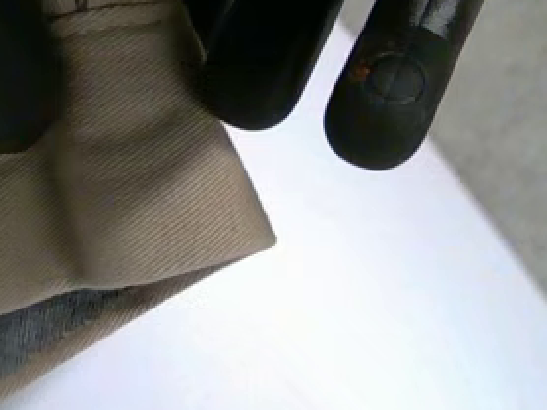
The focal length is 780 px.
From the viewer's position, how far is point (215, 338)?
1.147ft

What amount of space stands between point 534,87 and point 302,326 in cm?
35.5

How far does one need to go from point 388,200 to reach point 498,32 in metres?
0.19

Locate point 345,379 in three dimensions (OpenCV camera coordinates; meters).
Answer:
(0.034, 0.087, 0.411)

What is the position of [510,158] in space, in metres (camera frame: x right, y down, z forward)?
(0.195, -0.040, 0.689)

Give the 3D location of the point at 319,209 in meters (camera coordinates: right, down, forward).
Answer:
(0.026, 0.002, 0.479)

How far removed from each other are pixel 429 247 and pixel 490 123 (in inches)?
6.22

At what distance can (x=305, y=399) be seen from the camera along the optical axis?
0.38 meters

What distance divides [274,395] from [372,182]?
0.23 m

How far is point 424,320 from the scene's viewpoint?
20.18 inches

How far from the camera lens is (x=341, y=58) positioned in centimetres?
64.3

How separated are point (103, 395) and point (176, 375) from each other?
0.04 meters

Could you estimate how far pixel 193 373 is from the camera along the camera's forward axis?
32.8 centimetres

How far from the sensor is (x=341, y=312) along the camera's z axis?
0.44m

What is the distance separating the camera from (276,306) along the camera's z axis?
0.40 m

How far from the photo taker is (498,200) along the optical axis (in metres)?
0.71

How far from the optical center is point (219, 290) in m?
0.37

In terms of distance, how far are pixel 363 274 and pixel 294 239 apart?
0.06m
